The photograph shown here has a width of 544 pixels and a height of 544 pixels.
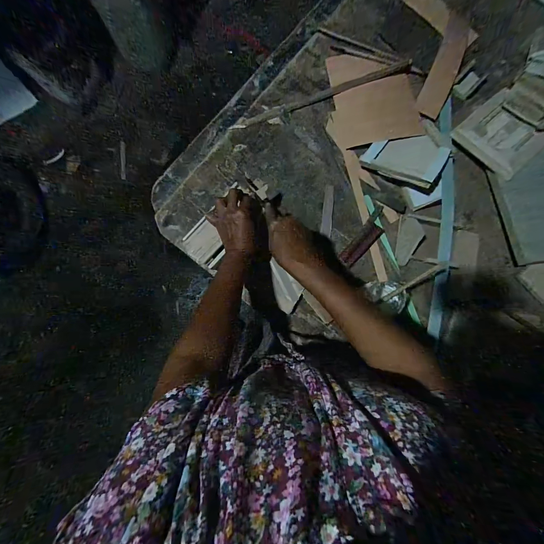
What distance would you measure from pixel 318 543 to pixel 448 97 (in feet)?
2.540

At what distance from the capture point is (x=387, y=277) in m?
0.536

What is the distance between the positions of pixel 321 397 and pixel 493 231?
1.820 ft

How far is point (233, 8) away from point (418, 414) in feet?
2.500

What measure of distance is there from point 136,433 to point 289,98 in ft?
2.178

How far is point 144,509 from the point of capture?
0.499ft

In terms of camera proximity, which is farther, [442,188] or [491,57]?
[491,57]

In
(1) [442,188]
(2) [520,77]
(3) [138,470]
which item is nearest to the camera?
(3) [138,470]

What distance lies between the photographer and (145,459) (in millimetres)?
190

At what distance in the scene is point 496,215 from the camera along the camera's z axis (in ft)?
1.766

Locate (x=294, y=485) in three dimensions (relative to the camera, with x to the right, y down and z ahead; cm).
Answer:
(1.4, 13.0, 16.0)

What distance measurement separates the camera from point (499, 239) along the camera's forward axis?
0.535 m

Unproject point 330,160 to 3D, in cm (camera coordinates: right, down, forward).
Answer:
(12.6, -23.8, 56.0)

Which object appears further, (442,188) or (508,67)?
(508,67)

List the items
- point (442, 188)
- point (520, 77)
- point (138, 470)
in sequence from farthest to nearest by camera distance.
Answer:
point (520, 77)
point (442, 188)
point (138, 470)

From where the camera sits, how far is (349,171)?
56.0cm

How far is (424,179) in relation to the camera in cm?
47.4

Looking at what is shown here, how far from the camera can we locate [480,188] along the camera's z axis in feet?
1.787

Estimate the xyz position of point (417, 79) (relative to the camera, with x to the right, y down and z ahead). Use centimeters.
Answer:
(31.8, -42.0, 57.1)

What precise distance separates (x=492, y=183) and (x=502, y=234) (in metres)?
0.107

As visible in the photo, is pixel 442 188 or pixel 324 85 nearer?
pixel 442 188

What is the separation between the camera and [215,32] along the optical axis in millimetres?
551

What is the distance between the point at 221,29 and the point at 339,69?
0.265 metres
